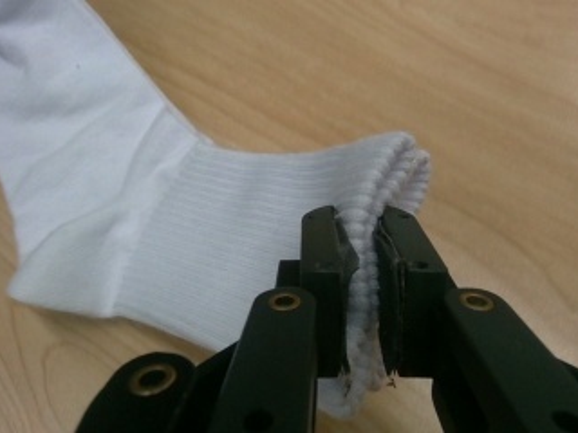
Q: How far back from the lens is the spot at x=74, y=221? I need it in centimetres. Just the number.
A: 18.5
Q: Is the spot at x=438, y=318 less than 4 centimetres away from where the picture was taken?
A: Nope.
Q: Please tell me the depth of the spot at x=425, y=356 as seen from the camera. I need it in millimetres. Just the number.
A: 76
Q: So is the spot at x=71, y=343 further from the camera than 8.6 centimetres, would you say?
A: Yep.
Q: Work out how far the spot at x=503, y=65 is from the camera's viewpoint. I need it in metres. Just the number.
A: 0.177
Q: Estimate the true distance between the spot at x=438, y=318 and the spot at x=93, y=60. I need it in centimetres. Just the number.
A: 22.0
